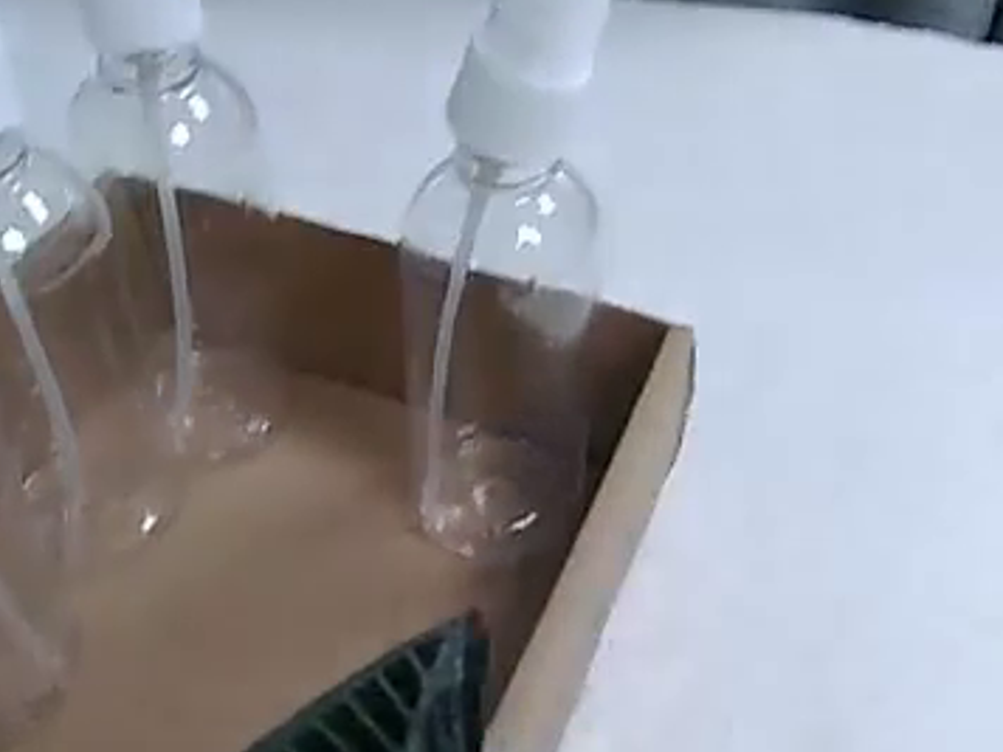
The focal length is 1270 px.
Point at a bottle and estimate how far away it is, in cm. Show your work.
Location: (159, 119)
Edges: (78, 147), (248, 96)
Size in the image = √((248 - 78)² + (147 - 96)²) = 177 px
Physical size ≈ 3.9 cm
Distance from the camera = focal length × physical size / size in the image = 1270 × 3.9 / 177 = 28.0 cm
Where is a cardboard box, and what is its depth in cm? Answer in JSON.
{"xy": [291, 573], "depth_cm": 32.6}
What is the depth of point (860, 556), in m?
0.348
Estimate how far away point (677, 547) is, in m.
0.342
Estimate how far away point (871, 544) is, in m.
0.350
